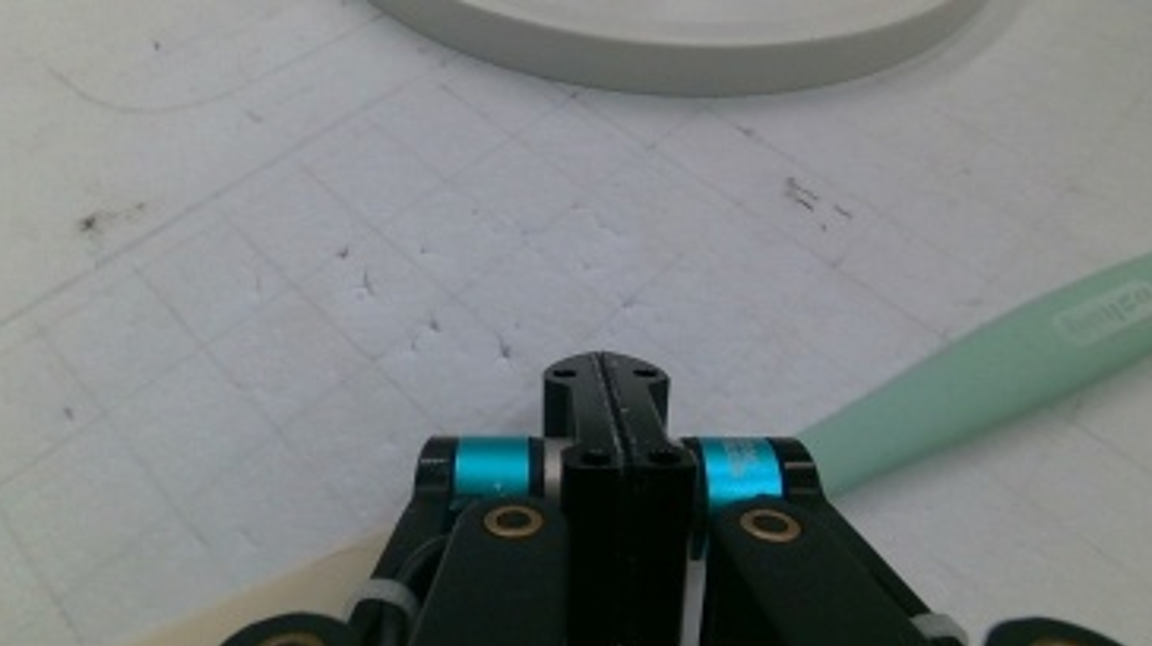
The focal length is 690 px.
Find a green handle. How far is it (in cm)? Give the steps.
Position in the image: (1083, 330)
Edge pixels: (992, 323), (1030, 406)
Size in pixels = √((1030 − 992)² + (406 − 323)²) = 91 px
Real size ≈ 1.5 cm
Distance = focal length × real size / size in pixels = 690 × 1.5 / 91 = 11.4 cm
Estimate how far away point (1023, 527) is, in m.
0.108
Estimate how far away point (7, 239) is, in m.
0.135
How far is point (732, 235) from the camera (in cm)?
13.8
